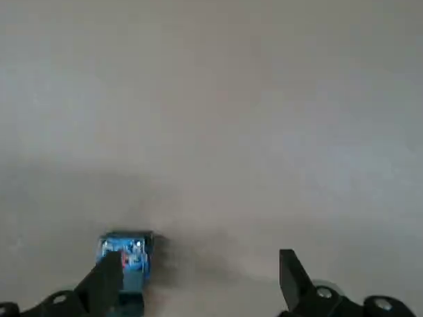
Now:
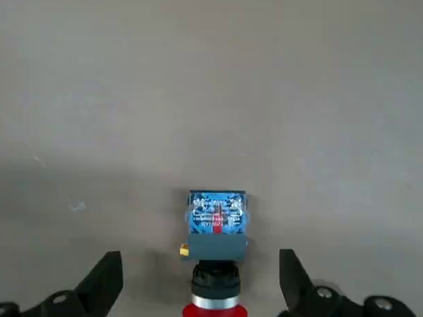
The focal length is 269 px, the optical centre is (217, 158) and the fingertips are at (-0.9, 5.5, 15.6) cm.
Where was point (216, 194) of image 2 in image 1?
[120, 240]
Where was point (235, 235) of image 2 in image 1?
[134, 273]
